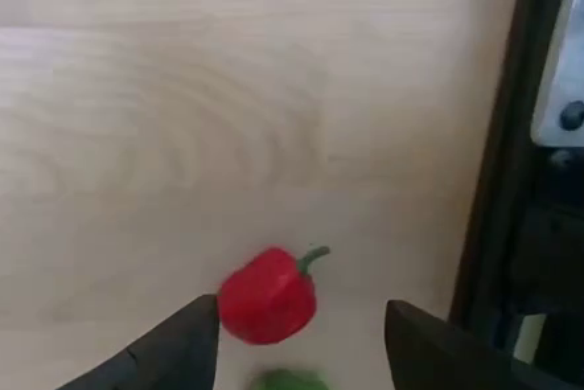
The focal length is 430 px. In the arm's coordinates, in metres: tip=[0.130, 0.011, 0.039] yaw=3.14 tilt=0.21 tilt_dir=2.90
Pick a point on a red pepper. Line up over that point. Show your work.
Red pepper: pixel (266, 296)
Going straight down, the gripper lands at: (270, 241)
Offset right in the image ≈ -0.005 m
Offset up in the image ≈ -0.013 m
Image right, in the arm's axes = (cos(yaw), sin(yaw)) = (cos(3.14), sin(3.14)) = (-1.000, 0.002)
Image up, in the arm's axes = (-sin(yaw), cos(yaw)) = (-0.002, -1.000)
Move = offset right * image right + offset up * image up = -0.005 * (-1.000, 0.002) + (-0.013) * (-0.002, -1.000) = (0.005, 0.013) m
New position = tip + move = (0.130, 0.011) + (0.005, 0.013) = (0.135, 0.024) m
Length of the move = sqrt(0.005^2 + 0.013^2) = 0.014 m
Lined up already (within 0.02 m)? 0.014 < 0.02, so yes
